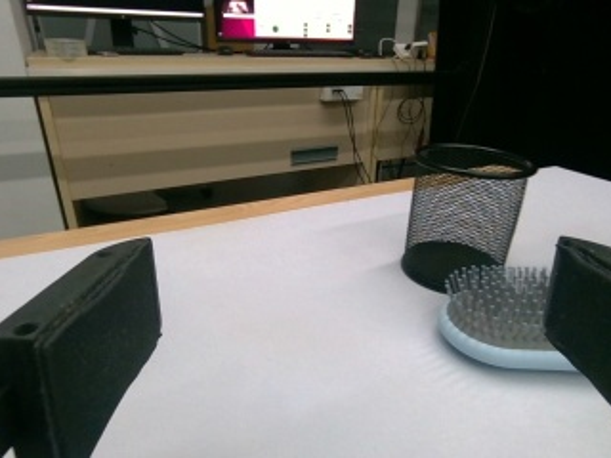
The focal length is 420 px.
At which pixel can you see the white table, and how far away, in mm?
(283, 306), 300 mm

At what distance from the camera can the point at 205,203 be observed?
216.0cm

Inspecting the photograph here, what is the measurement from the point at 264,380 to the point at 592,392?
184 mm

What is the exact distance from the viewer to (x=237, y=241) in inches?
15.64

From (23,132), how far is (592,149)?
1723 mm

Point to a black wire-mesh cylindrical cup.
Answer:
(468, 216)

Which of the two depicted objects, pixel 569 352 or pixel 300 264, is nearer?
pixel 569 352

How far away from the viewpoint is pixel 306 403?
21.9cm

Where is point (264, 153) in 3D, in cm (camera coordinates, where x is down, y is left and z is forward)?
(-28.7, 15.6, 157.8)

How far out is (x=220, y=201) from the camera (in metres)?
2.191

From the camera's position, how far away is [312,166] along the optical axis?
5.565 ft

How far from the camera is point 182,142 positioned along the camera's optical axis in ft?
4.662

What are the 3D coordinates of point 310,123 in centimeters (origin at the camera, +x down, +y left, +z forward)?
(-41.0, -1.8, 160.5)

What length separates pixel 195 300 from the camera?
11.99 inches

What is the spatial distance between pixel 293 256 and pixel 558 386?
216mm

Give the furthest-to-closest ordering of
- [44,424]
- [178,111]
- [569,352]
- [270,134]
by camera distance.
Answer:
[270,134]
[178,111]
[569,352]
[44,424]

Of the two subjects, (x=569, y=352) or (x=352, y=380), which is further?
(x=352, y=380)

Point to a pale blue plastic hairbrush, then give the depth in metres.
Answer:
[497,319], 0.254 metres

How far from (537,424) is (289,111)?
1.453 metres

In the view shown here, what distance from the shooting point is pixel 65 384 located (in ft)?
0.198
